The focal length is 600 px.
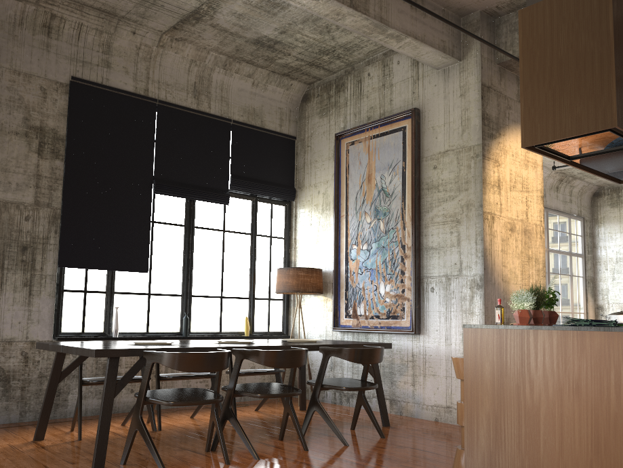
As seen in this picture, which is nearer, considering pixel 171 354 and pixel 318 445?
pixel 171 354

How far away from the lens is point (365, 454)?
5708mm

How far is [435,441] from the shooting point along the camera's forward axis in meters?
6.36

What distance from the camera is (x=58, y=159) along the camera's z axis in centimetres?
782

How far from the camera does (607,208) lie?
681 inches

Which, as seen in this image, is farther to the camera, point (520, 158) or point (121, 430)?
point (520, 158)

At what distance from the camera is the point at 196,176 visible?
29.9ft

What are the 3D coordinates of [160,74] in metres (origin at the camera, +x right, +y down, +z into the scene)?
(-2.20, -2.33, 8.89)

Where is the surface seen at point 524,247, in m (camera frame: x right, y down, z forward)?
(2.85, 0.19, 7.99)

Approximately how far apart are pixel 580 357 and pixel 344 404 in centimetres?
565

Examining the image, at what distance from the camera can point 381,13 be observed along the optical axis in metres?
6.97

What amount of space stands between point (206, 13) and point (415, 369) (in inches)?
216

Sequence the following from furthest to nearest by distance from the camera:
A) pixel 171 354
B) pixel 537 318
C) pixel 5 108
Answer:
pixel 5 108 > pixel 171 354 > pixel 537 318

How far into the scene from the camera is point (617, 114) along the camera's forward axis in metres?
3.76

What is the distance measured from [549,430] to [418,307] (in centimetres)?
419

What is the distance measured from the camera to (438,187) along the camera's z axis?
26.2 ft

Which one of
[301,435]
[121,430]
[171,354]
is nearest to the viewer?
[171,354]

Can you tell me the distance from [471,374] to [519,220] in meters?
4.21

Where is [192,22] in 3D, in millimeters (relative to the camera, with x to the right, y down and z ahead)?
(-1623, -2873, 8307)

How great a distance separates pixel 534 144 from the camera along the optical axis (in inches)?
164

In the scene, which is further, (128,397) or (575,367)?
(128,397)

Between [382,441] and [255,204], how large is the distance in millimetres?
4749

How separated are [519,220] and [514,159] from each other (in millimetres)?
832
